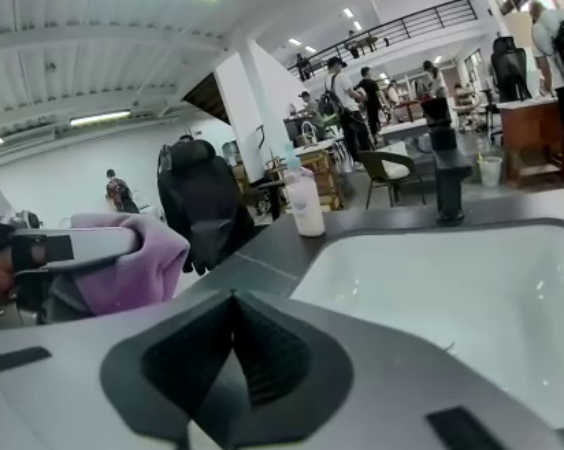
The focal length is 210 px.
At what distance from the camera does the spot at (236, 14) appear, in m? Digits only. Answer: 1.948
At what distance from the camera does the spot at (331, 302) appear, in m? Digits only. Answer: 0.276
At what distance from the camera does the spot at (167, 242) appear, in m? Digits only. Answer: 0.169
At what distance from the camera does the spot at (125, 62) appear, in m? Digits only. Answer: 1.896
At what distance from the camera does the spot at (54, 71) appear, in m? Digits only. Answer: 1.172
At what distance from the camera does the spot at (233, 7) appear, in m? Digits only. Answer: 1.784
